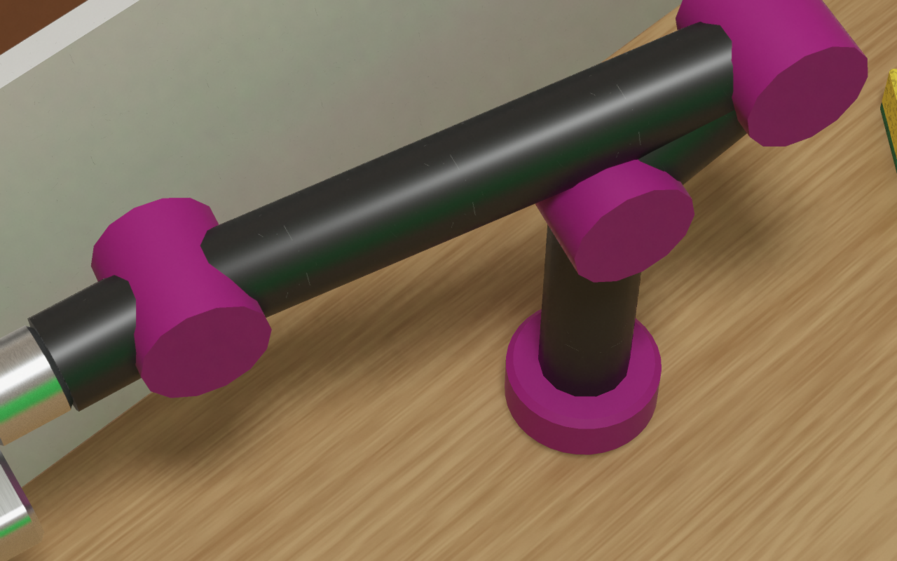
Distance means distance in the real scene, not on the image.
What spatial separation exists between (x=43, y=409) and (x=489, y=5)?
0.596 meters

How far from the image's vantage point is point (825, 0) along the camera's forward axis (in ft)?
4.660

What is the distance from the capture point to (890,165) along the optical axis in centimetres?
133.6

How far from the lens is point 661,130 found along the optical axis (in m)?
1.034

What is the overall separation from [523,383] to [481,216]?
18.4 centimetres

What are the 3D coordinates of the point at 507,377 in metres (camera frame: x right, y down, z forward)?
(0.033, 0.055, 1.205)

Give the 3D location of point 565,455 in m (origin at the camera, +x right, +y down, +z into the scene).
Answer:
(0.067, 0.099, 1.209)

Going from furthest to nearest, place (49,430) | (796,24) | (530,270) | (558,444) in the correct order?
(49,430), (530,270), (558,444), (796,24)

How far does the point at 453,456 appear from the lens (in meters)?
1.208

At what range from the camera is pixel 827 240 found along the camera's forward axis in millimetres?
1301

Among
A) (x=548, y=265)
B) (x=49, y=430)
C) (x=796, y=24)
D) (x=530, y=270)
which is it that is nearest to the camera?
(x=796, y=24)

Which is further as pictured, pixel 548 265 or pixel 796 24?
pixel 548 265

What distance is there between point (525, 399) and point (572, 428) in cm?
3.1

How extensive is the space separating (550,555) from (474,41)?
47.8 cm

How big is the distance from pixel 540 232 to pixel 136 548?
317mm

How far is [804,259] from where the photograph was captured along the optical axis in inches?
50.87

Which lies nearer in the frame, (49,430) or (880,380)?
(880,380)

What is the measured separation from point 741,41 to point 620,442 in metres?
0.277

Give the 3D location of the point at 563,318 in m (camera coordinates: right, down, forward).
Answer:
(0.061, 0.020, 1.139)

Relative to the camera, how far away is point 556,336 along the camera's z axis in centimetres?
115.8

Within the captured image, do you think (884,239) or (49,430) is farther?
(49,430)

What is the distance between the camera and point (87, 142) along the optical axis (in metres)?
1.268

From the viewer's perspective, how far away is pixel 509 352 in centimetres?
121.1
